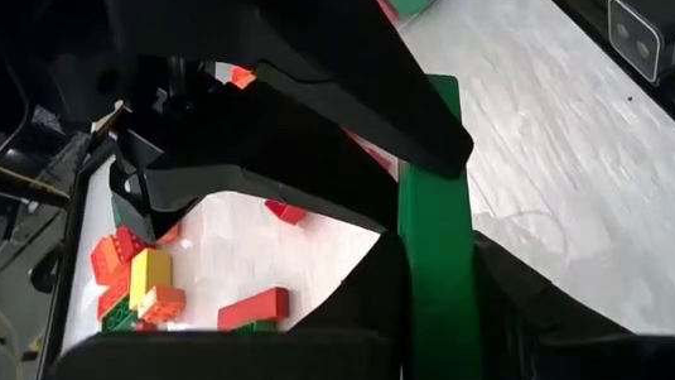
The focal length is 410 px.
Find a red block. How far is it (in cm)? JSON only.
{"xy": [265, 307], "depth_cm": 33.7}
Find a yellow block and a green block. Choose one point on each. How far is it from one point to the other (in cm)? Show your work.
Yellow block: pixel (153, 260), depth ~ 44.9 cm
Green block: pixel (447, 379), depth ~ 7.4 cm
Difference across the image ~ 27.0 cm
Depth difference = 44.9 - 7.4 = 37.5 cm
Straight-line distance = sqrt(difference across the image**2 + depth difference**2) = sqrt(27.0**2 + 37.5**2) = 46.2 cm
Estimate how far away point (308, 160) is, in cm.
12.2
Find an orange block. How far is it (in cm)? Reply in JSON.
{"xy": [160, 306], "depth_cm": 40.6}
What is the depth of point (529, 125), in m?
0.281
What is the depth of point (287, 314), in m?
0.339
